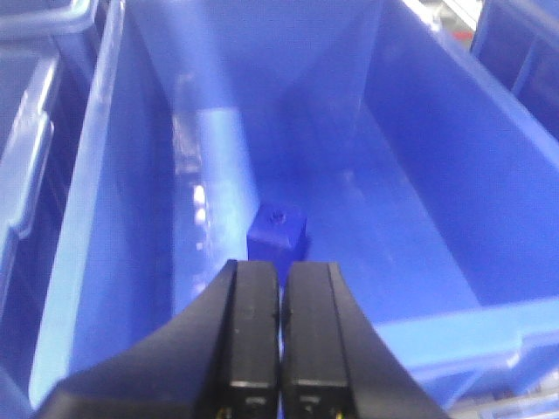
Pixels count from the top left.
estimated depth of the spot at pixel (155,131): 21.6 inches.
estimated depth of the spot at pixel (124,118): 15.5 inches.
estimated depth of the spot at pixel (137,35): 20.4 inches.
